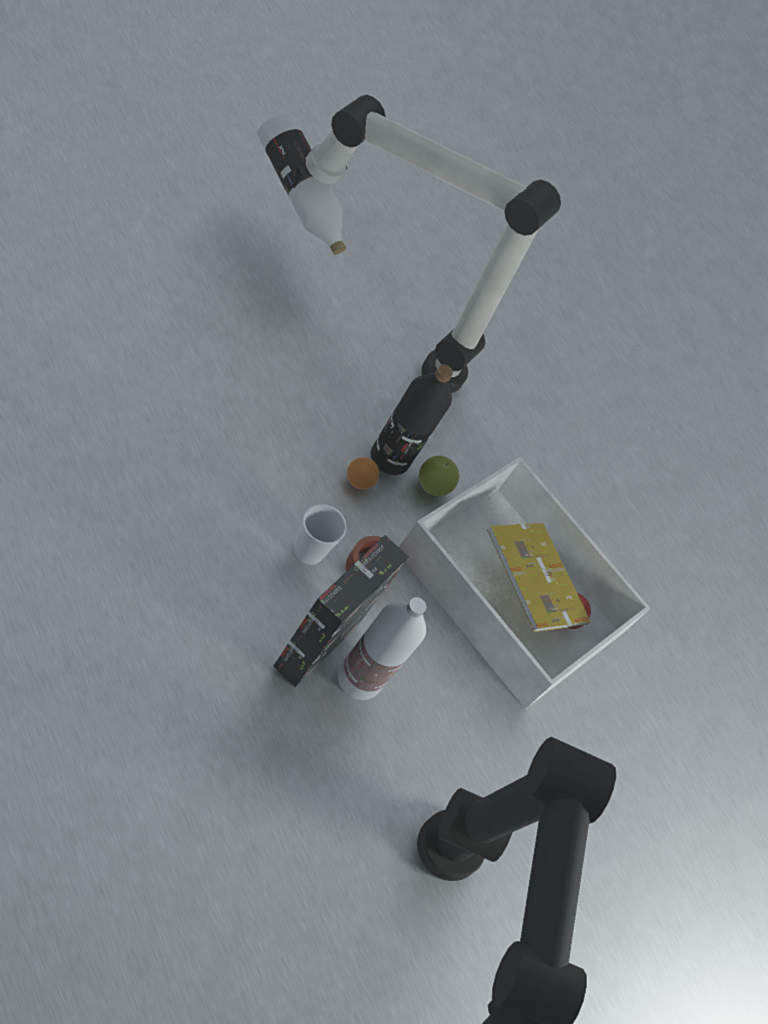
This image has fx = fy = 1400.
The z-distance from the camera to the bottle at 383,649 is 2.41 m.
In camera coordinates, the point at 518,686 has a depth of 2.67 m.
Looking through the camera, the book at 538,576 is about 2.71 m away.
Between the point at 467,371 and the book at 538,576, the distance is 0.54 m.
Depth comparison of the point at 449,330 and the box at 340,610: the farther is the point at 449,330.
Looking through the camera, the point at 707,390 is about 3.28 m away.
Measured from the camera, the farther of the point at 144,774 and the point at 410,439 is the point at 410,439.
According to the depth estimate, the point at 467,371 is 3.02 m from the camera.
